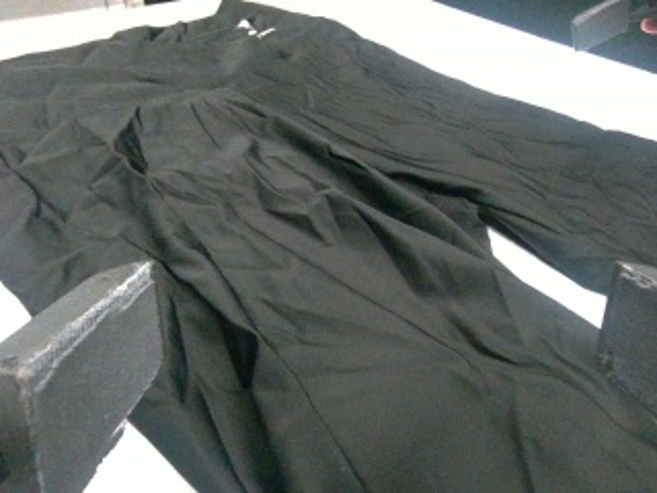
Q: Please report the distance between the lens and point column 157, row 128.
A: 268 mm
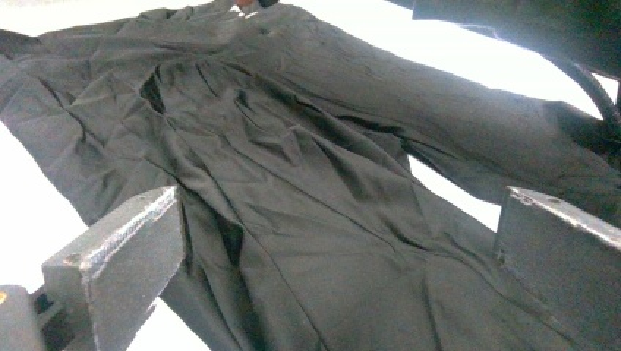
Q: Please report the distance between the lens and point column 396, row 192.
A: 204 mm
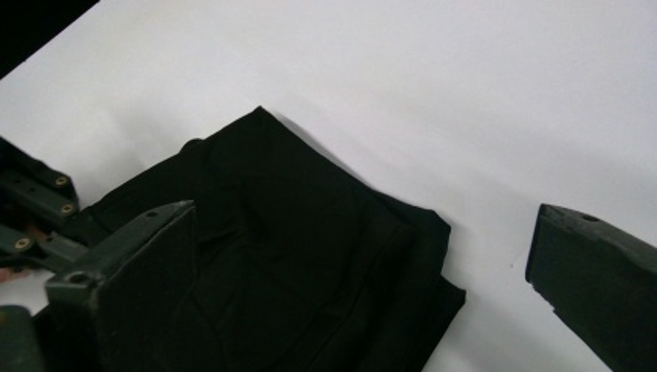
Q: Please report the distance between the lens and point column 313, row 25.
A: 286 mm
